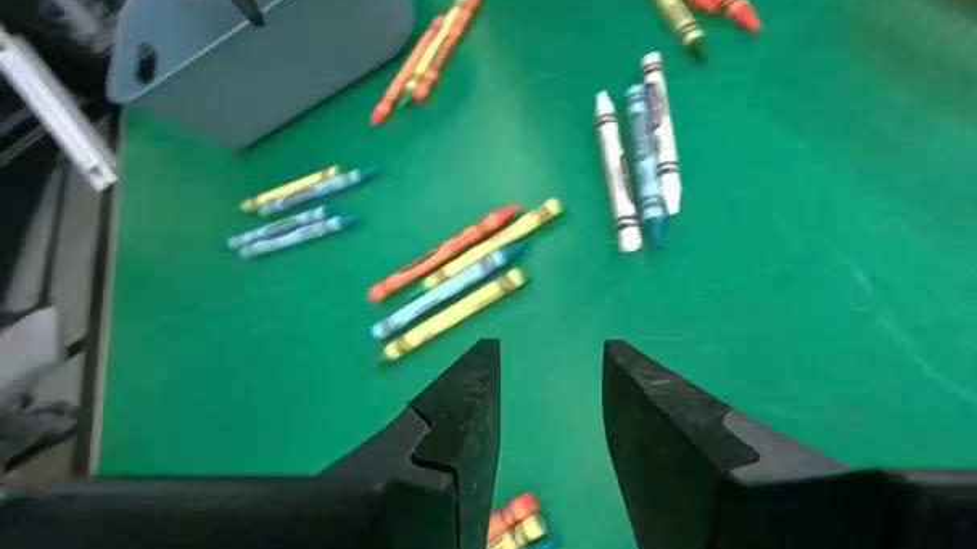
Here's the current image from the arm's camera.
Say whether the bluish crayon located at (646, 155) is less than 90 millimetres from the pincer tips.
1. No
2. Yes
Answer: 1
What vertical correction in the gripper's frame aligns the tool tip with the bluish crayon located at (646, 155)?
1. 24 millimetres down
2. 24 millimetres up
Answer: 2
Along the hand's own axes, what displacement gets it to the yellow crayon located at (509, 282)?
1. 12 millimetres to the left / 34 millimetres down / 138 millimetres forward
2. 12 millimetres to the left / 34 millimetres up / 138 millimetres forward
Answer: 1
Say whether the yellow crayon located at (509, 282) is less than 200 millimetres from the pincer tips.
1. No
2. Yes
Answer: 2
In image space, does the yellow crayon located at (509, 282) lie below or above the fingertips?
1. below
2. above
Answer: 2
